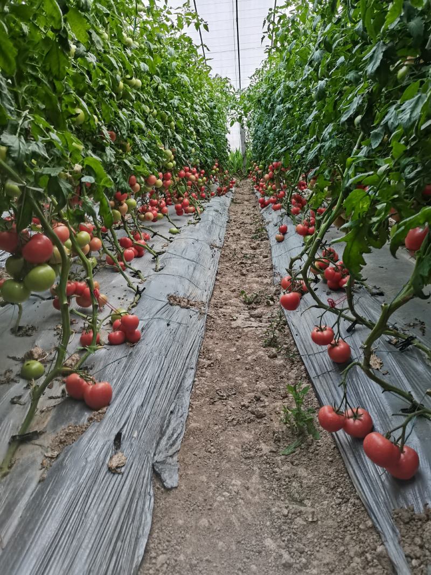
1. What's the camera depth reading for the tomato leaf located at <78, 25>? Round it.
84 centimeters
2. Is point <175, 415> more remote from the camera than the green leaf located at <25, 211>?
yep
3. Quick one: depth of the red tomato located at <381, 449>? Round it.
88 centimeters
4. whats closer to the camera point <391, 65> or point <65, 414>
point <391, 65>
5. I want to know how far point <123, 417> is from the camera. Round it.
115 centimeters
6. Estimate the true distance between point <65, 414> and the red tomato located at <381, 449>. Round it.
72 centimeters
